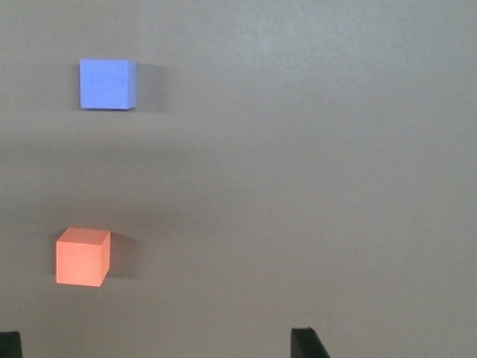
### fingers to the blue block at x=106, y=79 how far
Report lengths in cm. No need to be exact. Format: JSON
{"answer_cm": 44}

